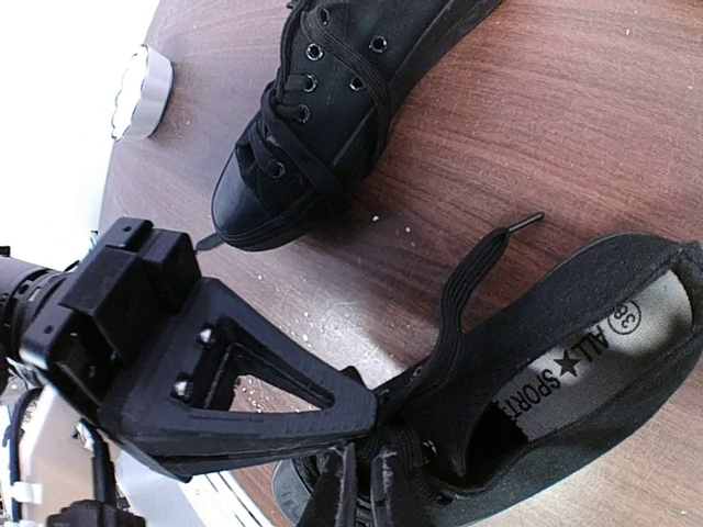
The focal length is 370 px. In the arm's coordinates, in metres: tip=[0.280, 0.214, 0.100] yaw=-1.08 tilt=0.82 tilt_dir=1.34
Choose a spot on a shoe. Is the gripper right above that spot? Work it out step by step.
Shoe: pixel (355, 55)
Going straight down, the gripper lands at: (424, 425)
Gap right in the picture ≈ -0.023 m
Gap up in the picture ≈ 0.145 m
Picture right, in the arm's axes = (cos(yaw), sin(yaw)) = (cos(-1.08), sin(-1.08)) = (0.471, -0.882)
Picture up, in the arm's axes = (-sin(yaw), cos(yaw)) = (0.882, 0.471)
Move = gap right × picture right + gap up × picture up = -0.023 × (0.471, -0.882) + 0.145 × (0.882, 0.471) = (0.117, 0.089) m
Goal = tip + move = (0.280, 0.214) + (0.117, 0.089) = (0.397, 0.303) m
Length of the move = √(0.117² + 0.089²) = 0.147 m
Lined up (within 0.02 m)? 0.147 ≥ 0.02, so no
